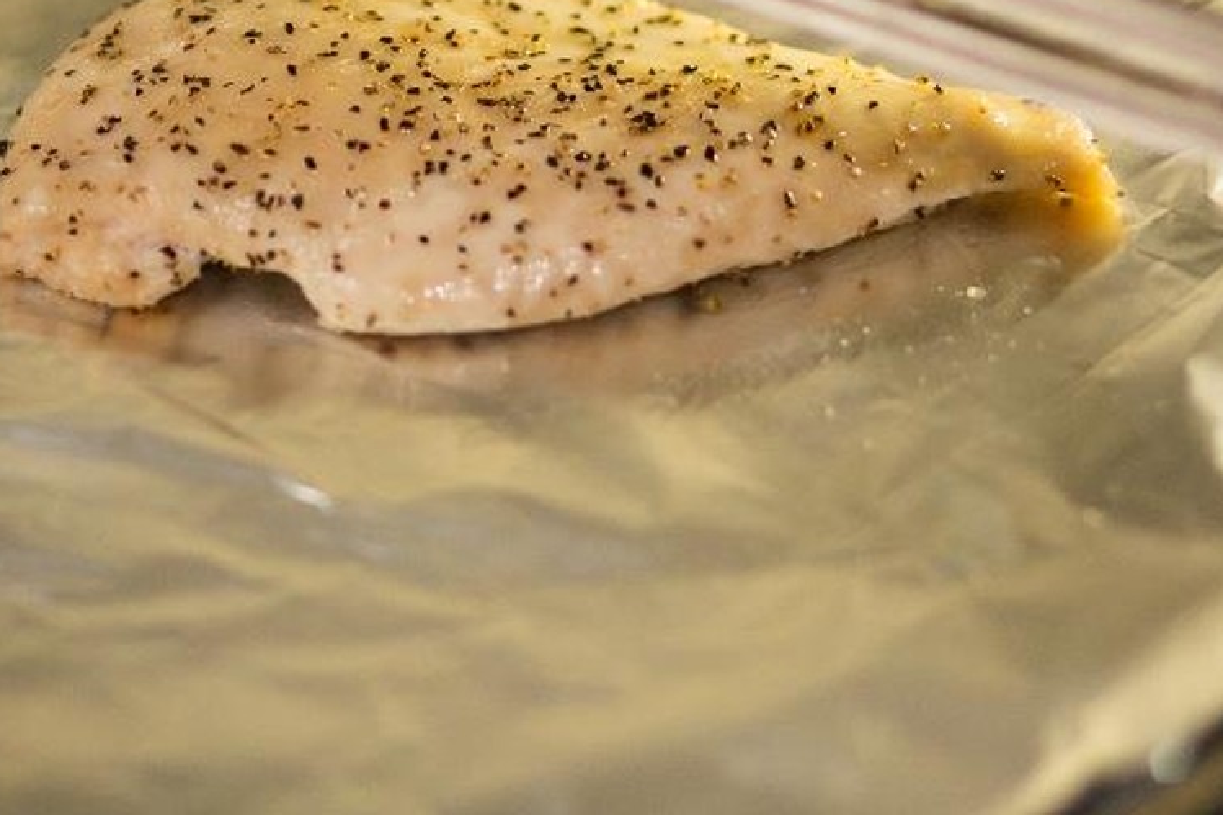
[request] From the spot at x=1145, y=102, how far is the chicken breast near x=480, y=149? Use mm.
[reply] 150 millimeters.
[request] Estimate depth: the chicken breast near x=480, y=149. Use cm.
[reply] 76.0 centimeters.
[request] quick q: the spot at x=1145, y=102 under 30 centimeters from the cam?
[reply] No.
